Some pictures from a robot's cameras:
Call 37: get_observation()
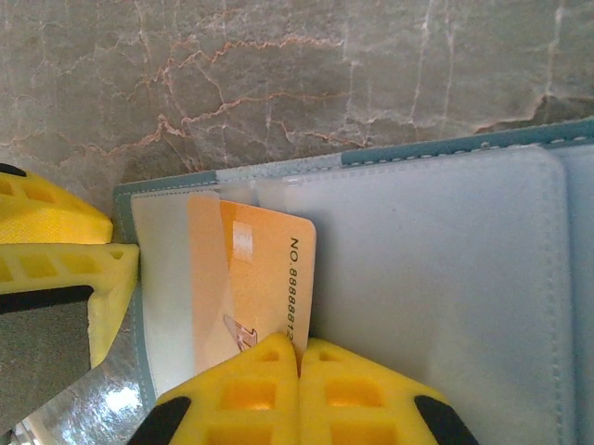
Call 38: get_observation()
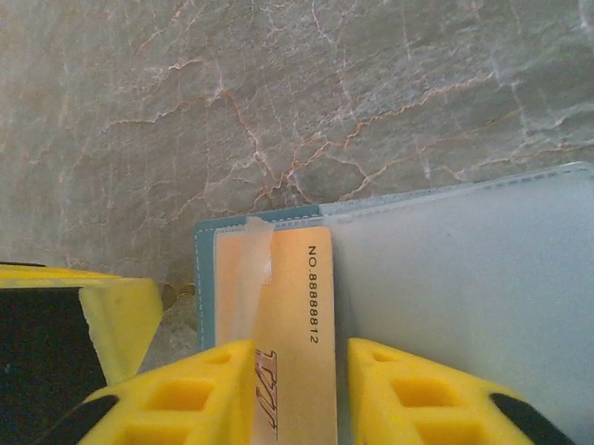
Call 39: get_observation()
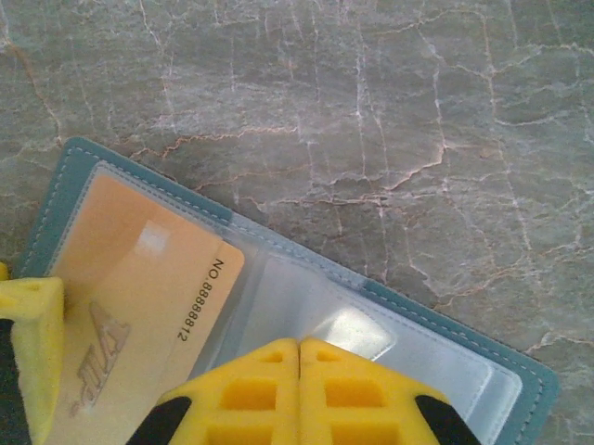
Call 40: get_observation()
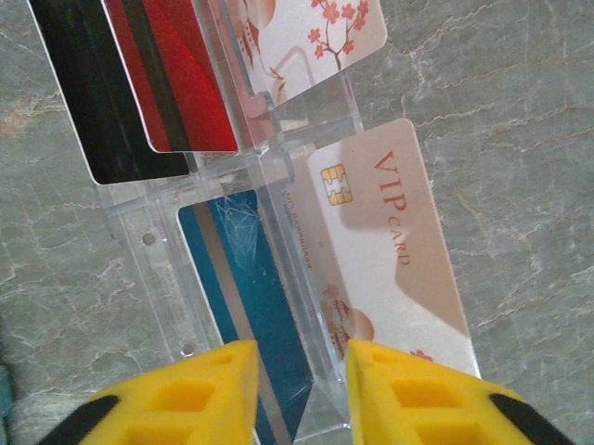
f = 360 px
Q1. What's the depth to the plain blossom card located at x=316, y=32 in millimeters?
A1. About 89 millimetres

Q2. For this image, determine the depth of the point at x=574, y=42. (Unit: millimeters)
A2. About 212 millimetres

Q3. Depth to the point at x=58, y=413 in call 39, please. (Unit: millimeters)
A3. About 105 millimetres

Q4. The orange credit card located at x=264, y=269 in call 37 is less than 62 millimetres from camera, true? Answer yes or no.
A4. No

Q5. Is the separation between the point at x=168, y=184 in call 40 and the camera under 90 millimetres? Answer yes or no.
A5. No

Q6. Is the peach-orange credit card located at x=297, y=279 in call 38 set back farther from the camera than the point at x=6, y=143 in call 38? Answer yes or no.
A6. No

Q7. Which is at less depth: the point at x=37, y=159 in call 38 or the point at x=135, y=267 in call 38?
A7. The point at x=135, y=267 in call 38

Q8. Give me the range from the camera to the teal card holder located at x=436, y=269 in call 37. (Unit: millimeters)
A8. About 73 millimetres

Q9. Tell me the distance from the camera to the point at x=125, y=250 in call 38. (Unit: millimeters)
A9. About 179 millimetres

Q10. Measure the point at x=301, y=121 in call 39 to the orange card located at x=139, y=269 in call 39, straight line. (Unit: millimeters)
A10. About 62 millimetres

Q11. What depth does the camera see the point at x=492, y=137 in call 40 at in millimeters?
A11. About 209 millimetres

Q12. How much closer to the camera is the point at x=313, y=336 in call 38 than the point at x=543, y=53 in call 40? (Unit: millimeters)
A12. 114 millimetres

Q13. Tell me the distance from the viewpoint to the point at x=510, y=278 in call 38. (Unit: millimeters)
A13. About 80 millimetres

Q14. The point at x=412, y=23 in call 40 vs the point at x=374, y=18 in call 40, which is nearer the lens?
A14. The point at x=374, y=18 in call 40

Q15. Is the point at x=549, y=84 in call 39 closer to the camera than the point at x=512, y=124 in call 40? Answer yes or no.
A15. Yes

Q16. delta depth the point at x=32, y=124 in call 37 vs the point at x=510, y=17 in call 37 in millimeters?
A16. About 114 millimetres

